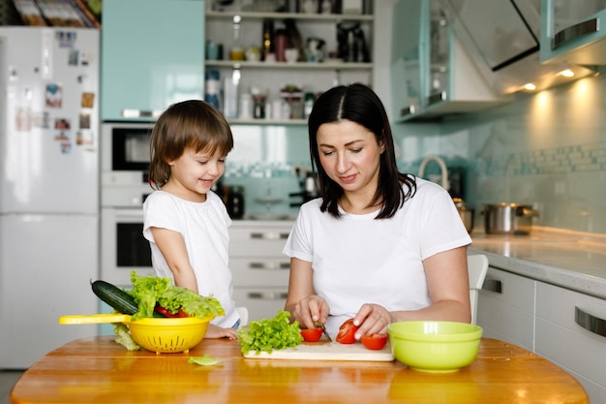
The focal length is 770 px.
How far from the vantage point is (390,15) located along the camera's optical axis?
4902mm

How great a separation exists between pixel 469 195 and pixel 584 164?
58.9 inches

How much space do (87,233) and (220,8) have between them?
1670mm

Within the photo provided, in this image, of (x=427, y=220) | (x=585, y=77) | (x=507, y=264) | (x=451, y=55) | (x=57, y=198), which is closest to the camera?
(x=427, y=220)

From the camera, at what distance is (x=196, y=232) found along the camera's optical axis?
198cm

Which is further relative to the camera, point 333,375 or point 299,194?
point 299,194

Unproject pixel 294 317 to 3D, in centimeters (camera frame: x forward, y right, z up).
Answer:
(173, -2, -26)

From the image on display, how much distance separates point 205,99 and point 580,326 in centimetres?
318

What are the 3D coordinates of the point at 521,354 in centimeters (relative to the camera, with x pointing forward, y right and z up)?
(149, 42, -29)

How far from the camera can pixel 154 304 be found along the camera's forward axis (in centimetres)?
143

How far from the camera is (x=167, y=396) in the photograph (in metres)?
1.17

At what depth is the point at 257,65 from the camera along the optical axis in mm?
4863

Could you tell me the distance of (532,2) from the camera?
8.90 ft

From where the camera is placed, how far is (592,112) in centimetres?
292

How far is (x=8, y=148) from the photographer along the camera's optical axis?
4391mm

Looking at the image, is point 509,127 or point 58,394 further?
point 509,127

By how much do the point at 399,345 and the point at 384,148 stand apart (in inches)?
28.1

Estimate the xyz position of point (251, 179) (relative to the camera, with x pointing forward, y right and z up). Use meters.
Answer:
(5.03, -0.34, 0.15)

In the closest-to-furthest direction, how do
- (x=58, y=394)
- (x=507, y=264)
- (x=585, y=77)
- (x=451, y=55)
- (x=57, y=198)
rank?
(x=58, y=394) < (x=507, y=264) < (x=585, y=77) < (x=451, y=55) < (x=57, y=198)

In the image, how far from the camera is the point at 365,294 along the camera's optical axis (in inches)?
73.5

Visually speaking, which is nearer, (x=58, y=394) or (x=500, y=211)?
(x=58, y=394)

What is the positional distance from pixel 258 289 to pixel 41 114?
5.23 ft

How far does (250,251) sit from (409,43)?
1507 mm
